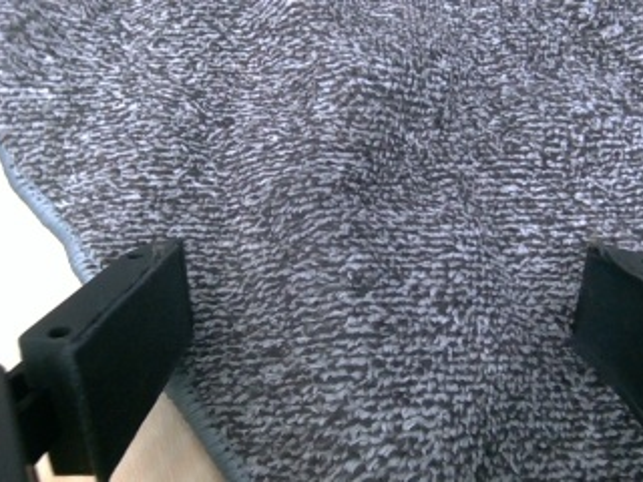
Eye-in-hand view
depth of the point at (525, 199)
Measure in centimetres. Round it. 10 centimetres
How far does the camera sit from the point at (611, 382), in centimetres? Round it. 8 centimetres
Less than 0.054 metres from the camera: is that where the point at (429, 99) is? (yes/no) no
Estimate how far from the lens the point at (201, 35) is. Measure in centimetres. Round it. 13 centimetres
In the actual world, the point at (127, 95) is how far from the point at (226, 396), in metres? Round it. 0.08 metres
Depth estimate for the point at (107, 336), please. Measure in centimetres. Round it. 7 centimetres
